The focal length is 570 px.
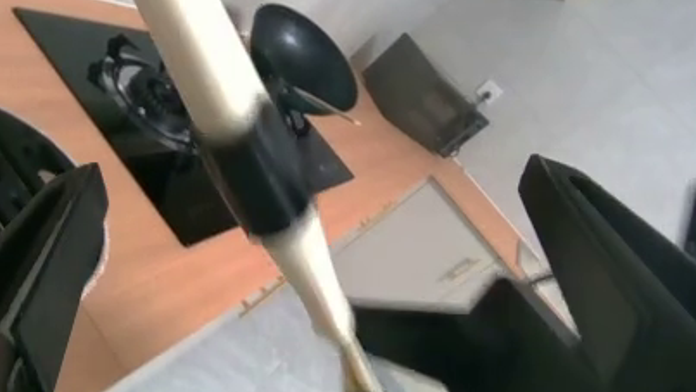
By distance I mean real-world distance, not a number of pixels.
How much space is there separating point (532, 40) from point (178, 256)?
1.617m

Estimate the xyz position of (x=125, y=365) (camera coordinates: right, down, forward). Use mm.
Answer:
(-209, 159, 503)

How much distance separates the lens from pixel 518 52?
1968 millimetres

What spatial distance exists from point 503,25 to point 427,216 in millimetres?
754

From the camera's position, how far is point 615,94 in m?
1.914

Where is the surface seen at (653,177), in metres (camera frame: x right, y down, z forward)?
(0.967, -0.059, 1.930)

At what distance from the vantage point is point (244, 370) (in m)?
1.744

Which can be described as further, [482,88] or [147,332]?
[482,88]

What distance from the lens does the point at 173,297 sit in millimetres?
622

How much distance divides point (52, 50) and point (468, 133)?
1.465m

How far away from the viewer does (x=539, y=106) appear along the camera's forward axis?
198.1 centimetres

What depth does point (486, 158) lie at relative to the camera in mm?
2032

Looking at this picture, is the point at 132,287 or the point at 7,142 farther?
the point at 132,287

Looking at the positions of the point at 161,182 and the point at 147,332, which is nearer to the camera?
the point at 147,332

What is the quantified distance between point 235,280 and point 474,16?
1539 millimetres

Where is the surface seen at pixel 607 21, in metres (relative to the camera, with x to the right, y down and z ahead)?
(0.802, -0.546, 1.881)

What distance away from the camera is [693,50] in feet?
6.026

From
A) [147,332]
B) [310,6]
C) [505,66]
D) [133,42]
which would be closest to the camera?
[147,332]

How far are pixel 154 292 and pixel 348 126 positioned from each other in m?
0.973

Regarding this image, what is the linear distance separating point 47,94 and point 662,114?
1823 mm

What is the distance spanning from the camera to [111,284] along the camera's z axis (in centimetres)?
54.9

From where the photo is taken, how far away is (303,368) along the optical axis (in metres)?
1.905

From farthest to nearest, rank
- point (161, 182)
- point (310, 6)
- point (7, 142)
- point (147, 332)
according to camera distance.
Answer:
point (310, 6), point (161, 182), point (147, 332), point (7, 142)
